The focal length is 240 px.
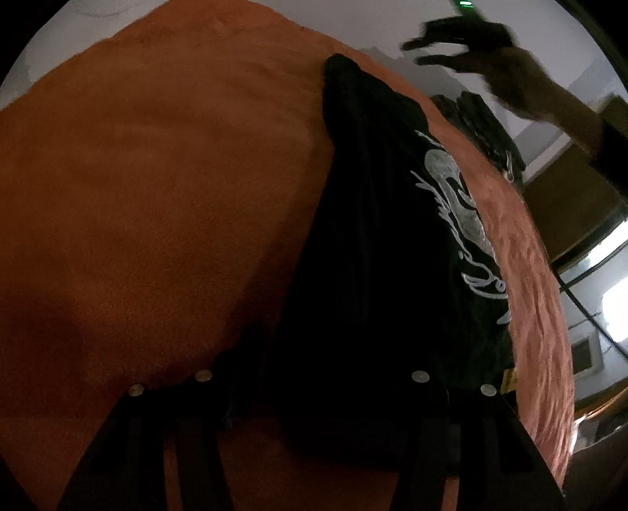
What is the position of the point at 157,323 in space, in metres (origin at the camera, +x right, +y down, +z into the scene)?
(-0.071, 0.026, 0.090)

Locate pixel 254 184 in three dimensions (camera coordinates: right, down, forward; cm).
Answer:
(-3.8, -5.1, 14.5)

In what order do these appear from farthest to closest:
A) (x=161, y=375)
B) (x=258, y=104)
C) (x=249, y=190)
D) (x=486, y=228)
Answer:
(x=486, y=228) → (x=258, y=104) → (x=249, y=190) → (x=161, y=375)

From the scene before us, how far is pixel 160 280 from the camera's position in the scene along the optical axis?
0.10 metres

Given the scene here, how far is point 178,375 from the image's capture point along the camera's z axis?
87mm

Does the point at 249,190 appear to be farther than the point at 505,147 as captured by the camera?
No

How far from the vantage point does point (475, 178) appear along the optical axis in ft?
1.38

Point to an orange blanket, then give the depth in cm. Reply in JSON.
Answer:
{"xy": [157, 197], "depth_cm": 11.0}

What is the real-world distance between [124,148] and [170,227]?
0.08m

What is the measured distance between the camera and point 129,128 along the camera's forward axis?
11.5 centimetres

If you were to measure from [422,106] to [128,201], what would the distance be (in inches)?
28.90

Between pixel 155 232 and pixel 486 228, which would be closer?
pixel 155 232

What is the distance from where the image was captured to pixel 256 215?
0.14 m

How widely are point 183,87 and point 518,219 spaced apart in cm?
79.2

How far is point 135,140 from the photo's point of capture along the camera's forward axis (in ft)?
0.37

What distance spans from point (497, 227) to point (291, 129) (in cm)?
41.0

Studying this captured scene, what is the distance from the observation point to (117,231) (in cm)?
9.2

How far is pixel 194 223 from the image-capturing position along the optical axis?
11.6 centimetres

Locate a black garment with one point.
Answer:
(365, 244)
